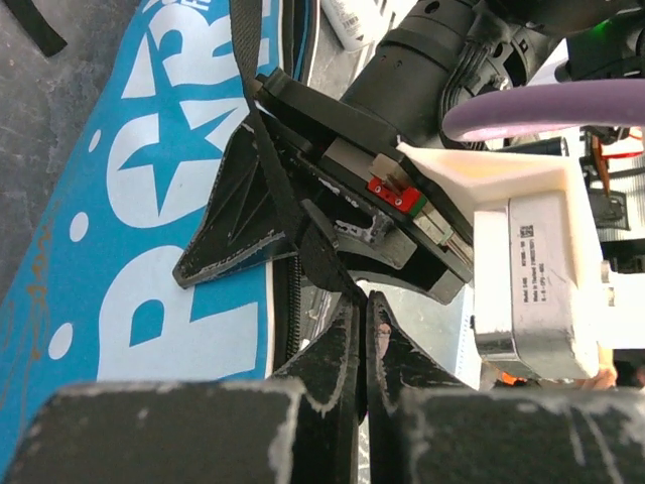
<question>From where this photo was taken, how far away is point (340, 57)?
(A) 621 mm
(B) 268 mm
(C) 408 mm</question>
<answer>(A)</answer>
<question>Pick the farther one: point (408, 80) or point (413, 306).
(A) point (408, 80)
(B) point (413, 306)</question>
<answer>(B)</answer>
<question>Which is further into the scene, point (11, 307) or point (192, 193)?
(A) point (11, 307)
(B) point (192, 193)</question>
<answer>(A)</answer>
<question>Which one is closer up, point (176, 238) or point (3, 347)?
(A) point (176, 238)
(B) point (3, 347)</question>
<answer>(A)</answer>
